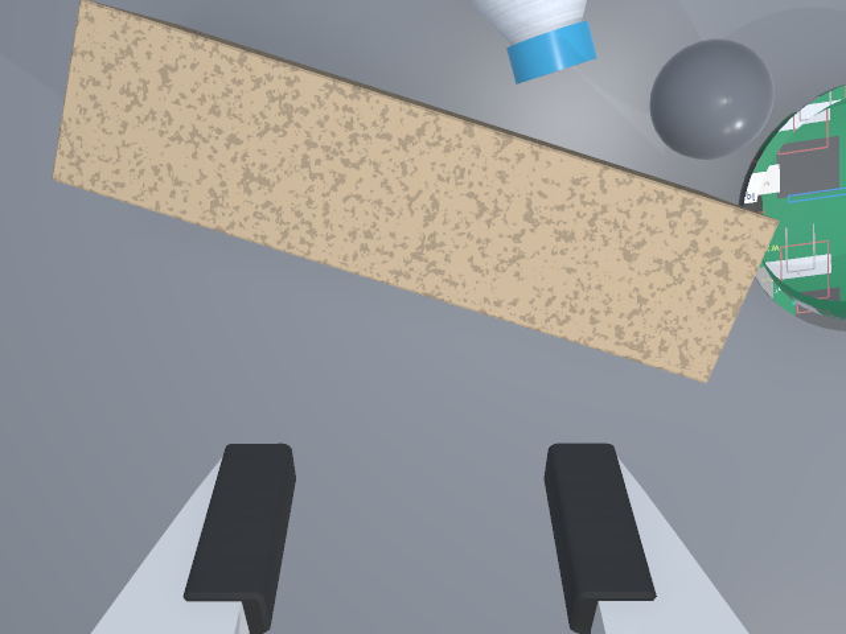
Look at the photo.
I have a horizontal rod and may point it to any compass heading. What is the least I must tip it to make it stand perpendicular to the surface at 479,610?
90°
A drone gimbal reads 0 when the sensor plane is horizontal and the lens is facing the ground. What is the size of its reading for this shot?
16°
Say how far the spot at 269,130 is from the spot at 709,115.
15.0 cm
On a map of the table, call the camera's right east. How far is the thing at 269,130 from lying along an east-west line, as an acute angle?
17°
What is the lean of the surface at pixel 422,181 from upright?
90°
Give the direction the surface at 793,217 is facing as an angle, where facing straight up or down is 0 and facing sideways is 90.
0°
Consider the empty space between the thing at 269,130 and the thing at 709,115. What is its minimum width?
1.1 cm
